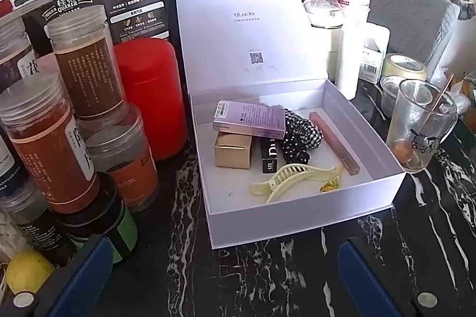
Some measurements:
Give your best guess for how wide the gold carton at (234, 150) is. About 45 mm
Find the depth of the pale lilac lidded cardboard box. About 281 mm
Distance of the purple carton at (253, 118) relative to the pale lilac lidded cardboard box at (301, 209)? About 140 mm
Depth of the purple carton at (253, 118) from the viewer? About 370 mm
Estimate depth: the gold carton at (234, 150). About 358 mm
